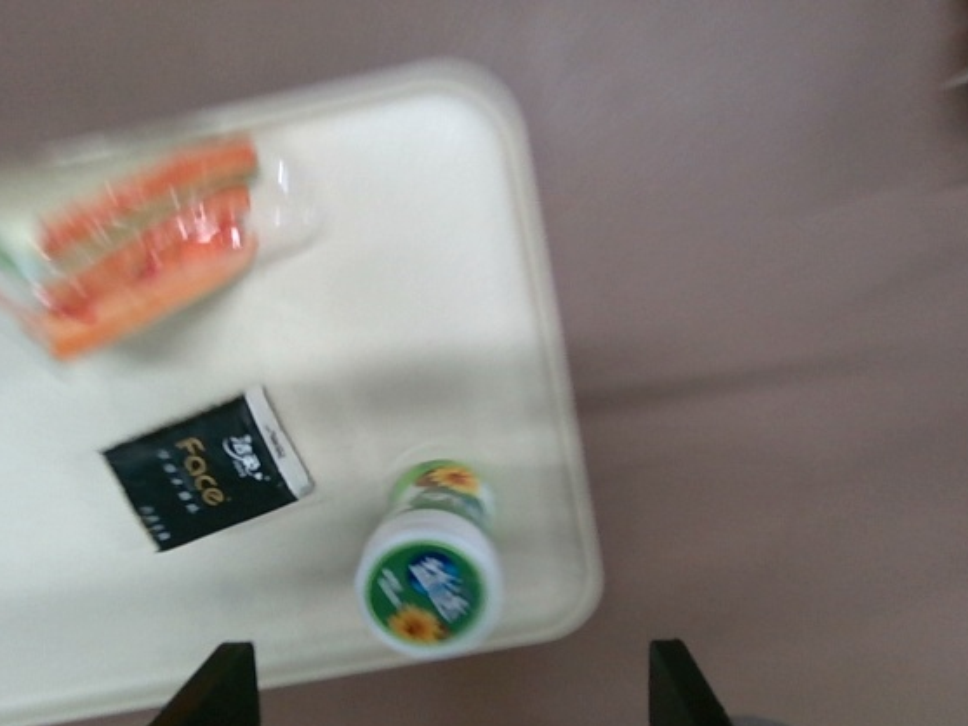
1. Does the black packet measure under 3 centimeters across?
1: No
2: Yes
1
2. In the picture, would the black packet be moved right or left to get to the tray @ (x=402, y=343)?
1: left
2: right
2
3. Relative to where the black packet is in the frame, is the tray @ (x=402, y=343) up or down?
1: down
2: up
2
